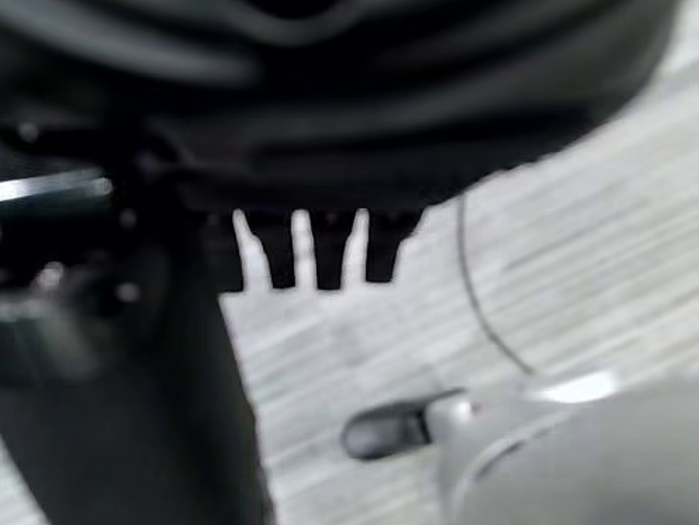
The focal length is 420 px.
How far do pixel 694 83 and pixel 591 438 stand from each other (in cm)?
72.1

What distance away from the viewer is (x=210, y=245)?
0.099 m

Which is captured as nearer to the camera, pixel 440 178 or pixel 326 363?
pixel 440 178

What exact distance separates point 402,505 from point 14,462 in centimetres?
60.1

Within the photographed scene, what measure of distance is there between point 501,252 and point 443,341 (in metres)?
0.158

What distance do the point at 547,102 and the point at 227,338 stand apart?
0.069m

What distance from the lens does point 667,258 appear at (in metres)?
0.643

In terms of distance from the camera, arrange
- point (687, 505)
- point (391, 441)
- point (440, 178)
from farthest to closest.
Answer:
point (391, 441) > point (687, 505) > point (440, 178)

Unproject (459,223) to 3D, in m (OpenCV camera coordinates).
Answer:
(0.162, -0.058, 0.646)

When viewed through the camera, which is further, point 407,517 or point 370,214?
point 407,517

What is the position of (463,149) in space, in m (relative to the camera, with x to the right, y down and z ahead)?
(0.017, -0.016, 0.065)

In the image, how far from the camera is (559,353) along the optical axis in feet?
2.024

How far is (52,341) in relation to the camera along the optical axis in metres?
0.050

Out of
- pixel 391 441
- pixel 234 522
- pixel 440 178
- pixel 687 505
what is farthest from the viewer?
pixel 391 441

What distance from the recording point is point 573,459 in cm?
20.6

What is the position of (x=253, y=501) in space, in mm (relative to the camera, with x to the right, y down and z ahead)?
(-25, 64, 108)

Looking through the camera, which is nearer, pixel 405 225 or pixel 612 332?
pixel 405 225

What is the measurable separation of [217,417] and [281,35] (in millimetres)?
67

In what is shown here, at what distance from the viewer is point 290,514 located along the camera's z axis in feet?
1.938

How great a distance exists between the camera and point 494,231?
0.645 meters

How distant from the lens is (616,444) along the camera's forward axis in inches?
7.59

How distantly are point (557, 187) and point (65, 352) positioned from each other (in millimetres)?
699

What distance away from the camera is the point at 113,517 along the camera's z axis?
0.089 m
